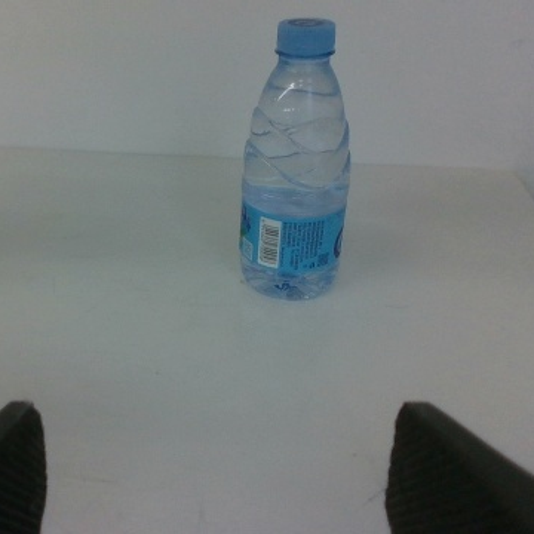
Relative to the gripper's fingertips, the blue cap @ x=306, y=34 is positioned 0.055 m right, 0.062 m up and 0.268 m forward.
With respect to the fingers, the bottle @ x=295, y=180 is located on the right.
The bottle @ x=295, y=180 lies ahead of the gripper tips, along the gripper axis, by 0.276 m.
